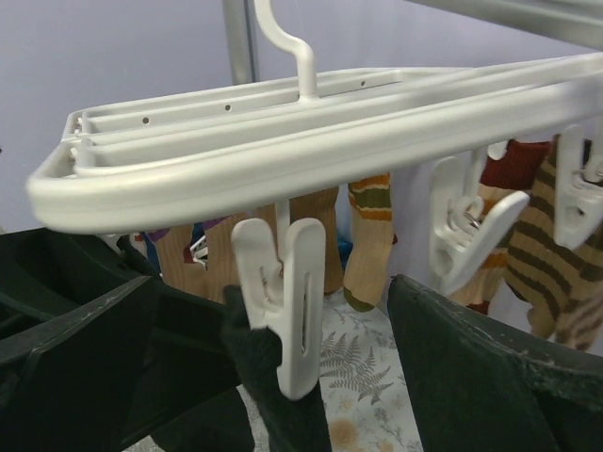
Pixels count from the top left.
1. distance camera the spot at pixel (190,50)
Round it. Tell me briefly.
Roughly 81 centimeters from the viewpoint.
2. Between the spot at pixel (204,320) and the spot at pixel (190,50), what's the distance? Round it. Tell me briefly.
75 centimeters or so.
3. Work out how far the spot at pixel (219,370) is from the camera's viewpoint. Round it. Answer in a sentence.
I'd estimate 17 centimeters.
4. Would you say the spot at pixel (359,426) lies more than 100 centimeters from where the camera is? Answer yes or no.
No
